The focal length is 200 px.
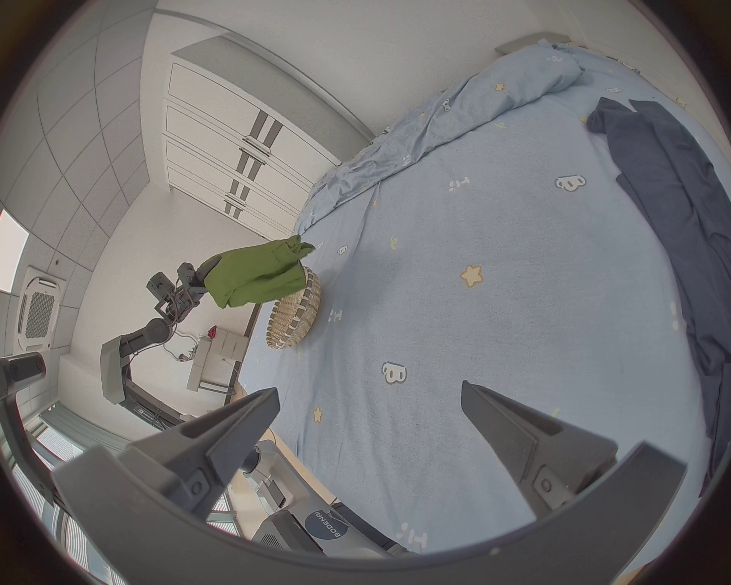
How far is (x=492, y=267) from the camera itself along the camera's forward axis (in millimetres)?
262

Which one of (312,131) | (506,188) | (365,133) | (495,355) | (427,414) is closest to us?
(495,355)

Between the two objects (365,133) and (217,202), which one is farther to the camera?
(217,202)

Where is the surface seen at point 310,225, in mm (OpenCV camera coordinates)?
(-305, -384, 1068)

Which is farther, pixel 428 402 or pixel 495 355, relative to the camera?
pixel 428 402

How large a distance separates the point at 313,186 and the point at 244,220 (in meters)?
1.25

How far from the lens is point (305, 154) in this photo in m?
1.17

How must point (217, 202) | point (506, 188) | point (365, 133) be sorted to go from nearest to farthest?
point (506, 188), point (365, 133), point (217, 202)

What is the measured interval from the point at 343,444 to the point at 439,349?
0.26 m

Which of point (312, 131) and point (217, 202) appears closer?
point (312, 131)

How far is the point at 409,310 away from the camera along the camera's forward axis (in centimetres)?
34.7

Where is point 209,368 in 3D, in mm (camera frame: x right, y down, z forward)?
(-2475, 1204, 2531)

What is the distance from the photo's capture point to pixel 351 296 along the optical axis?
493mm

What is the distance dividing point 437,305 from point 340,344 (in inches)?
9.54

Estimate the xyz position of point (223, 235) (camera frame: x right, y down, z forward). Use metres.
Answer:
(-2.325, -0.958, 2.760)

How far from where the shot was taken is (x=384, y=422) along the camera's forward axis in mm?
283

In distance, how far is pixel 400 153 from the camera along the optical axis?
57.7cm

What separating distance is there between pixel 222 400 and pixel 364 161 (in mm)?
3807

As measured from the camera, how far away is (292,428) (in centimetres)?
44.3

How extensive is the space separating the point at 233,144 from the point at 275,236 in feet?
4.04

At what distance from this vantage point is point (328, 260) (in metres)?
0.69

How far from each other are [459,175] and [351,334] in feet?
1.45

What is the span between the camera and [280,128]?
3.227 feet
